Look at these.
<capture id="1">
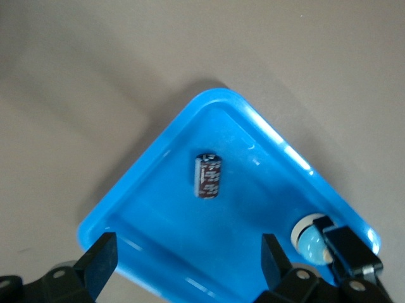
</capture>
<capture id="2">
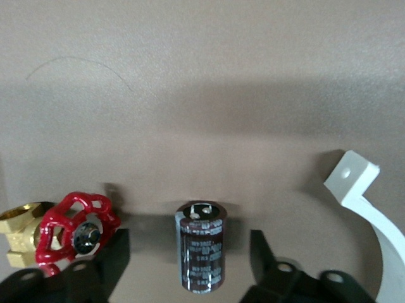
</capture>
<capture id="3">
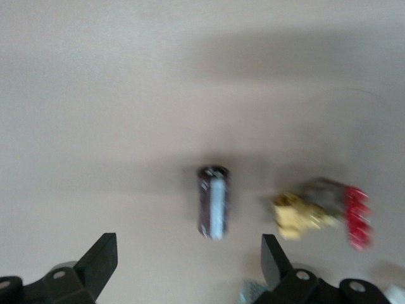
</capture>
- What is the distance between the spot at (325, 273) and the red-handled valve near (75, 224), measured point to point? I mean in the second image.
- 124 mm
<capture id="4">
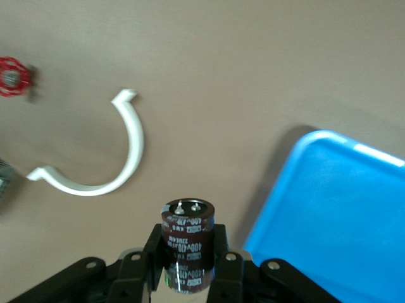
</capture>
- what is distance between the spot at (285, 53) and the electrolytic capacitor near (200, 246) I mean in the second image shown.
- 115 mm
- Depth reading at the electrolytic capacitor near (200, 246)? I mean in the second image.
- 133 mm
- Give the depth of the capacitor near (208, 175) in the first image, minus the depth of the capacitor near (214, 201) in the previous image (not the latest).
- 60 mm
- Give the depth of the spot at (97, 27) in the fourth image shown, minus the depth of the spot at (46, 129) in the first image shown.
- 54 mm
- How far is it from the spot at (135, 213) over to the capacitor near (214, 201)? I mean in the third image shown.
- 98 mm
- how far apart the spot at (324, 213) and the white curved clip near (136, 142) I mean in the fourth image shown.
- 295 mm
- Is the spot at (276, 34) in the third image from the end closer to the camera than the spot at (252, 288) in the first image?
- Yes
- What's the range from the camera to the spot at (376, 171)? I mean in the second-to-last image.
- 214 mm
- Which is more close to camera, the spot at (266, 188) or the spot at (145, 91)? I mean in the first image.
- The spot at (145, 91)
